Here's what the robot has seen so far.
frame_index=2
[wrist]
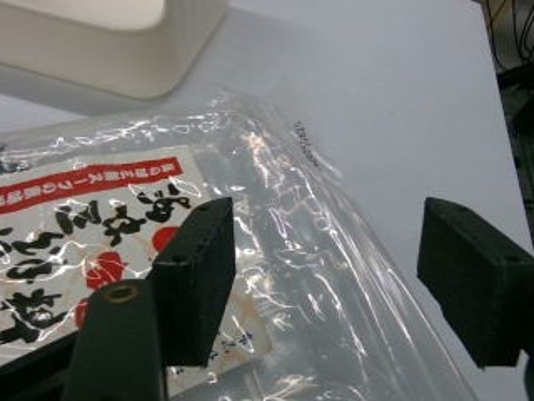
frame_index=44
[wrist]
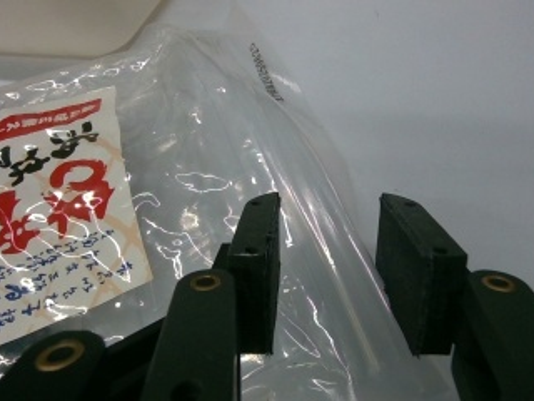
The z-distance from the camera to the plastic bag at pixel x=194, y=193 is 14.6 cm.
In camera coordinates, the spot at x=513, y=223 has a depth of 11.4 cm.
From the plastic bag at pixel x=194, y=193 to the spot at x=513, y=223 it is 11.6 cm.
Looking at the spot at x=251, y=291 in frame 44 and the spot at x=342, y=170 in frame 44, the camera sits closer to the spot at x=251, y=291 in frame 44.
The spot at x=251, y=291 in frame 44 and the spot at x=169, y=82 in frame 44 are 14.2 cm apart.
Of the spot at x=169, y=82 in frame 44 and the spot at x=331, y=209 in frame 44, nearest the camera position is the spot at x=331, y=209 in frame 44.
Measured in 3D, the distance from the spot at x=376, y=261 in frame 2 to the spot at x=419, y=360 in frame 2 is 4.6 cm.
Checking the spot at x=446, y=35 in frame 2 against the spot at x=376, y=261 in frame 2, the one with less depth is the spot at x=376, y=261 in frame 2.
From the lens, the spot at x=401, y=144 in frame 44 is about 14.0 cm away.
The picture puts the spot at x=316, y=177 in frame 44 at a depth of 13.0 cm.
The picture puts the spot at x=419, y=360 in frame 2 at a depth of 14.5 cm.
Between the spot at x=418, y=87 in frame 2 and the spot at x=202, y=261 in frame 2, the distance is 23.3 cm.
